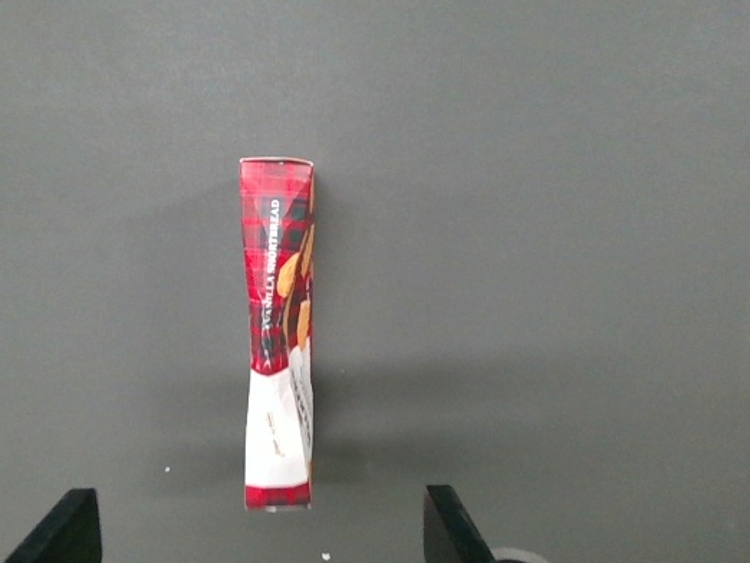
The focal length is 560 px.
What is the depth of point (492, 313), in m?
0.429
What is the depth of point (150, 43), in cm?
39.1
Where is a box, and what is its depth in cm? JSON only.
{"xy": [278, 335], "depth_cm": 32.2}
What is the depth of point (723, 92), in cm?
40.0
